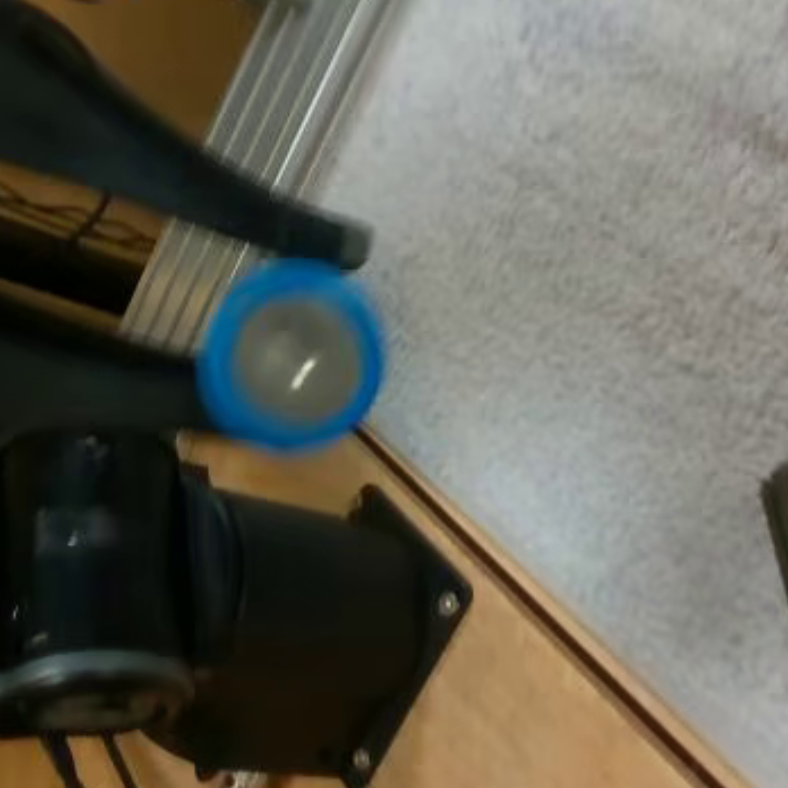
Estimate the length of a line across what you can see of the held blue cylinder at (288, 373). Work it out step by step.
Physical size ≈ 2.5 cm
Edge pixels: (288, 261), (288, 449)
Size in the image = 449 − 261 = 188 px
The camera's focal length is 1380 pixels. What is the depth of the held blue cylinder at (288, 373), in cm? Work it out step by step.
Depth = focal length × physical size / size in the image = 1380 × 2.5 / 188 = 18.4 cm
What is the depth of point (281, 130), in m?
0.61
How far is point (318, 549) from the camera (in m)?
0.47
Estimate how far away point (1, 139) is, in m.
0.18
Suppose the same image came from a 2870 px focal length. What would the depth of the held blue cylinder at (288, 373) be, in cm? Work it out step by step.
Depth = focal length × physical size / size in the image = 2870 × 2.5 / 188 = 38.2 cm
